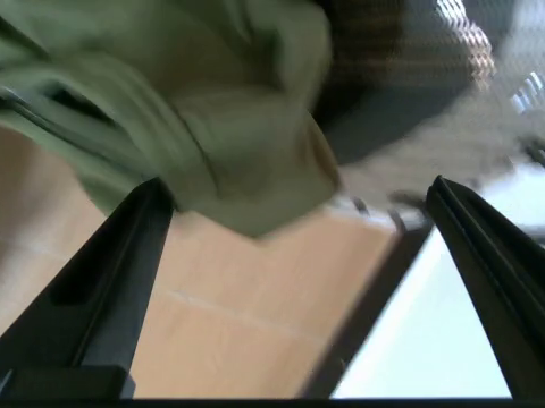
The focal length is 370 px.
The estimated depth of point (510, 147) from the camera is 34.3 centimeters.
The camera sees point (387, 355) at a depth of 84.5 centimeters.
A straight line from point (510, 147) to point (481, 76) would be 16.1 centimeters long.
